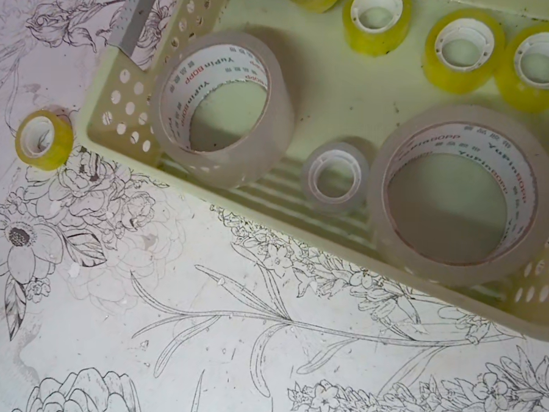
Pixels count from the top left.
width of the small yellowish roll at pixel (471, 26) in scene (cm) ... 4.8
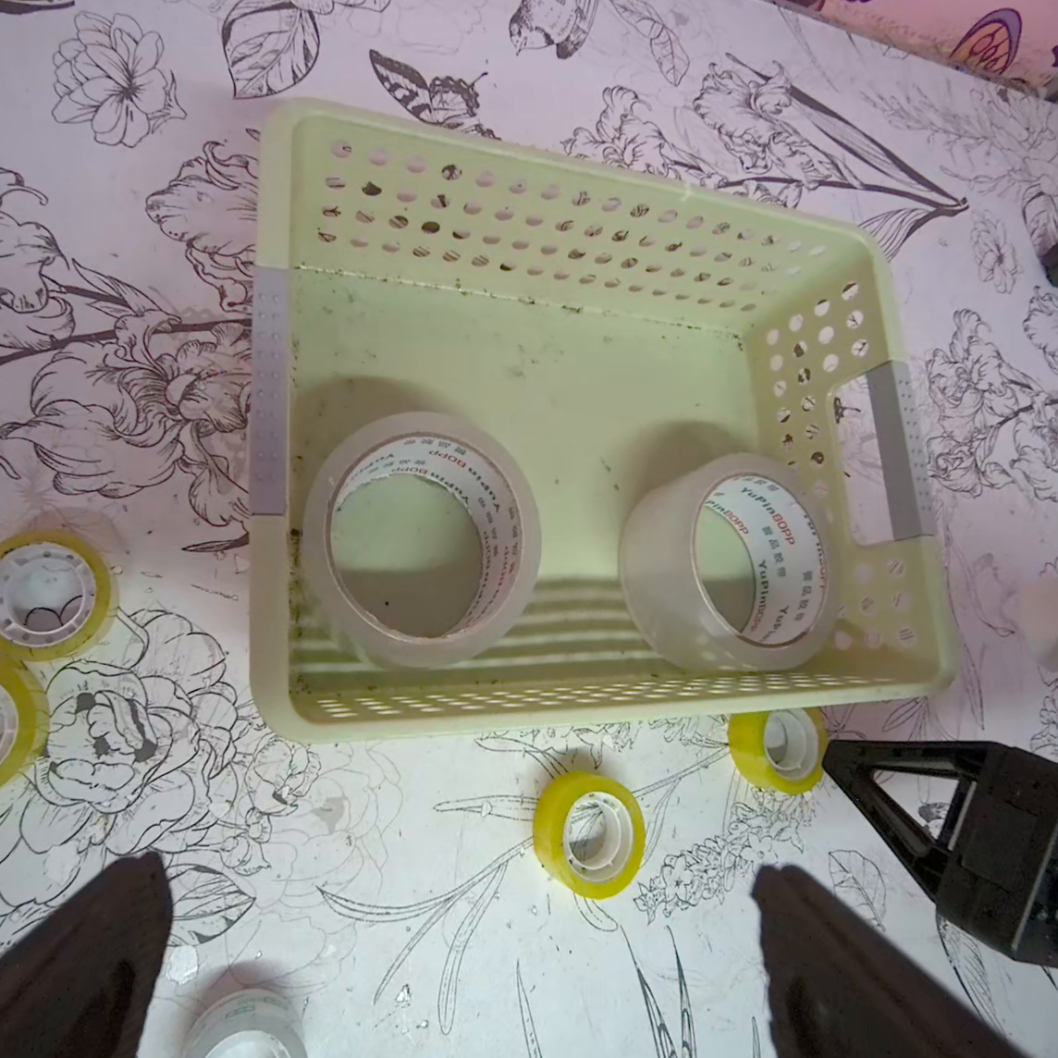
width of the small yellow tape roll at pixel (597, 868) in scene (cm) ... 5.2
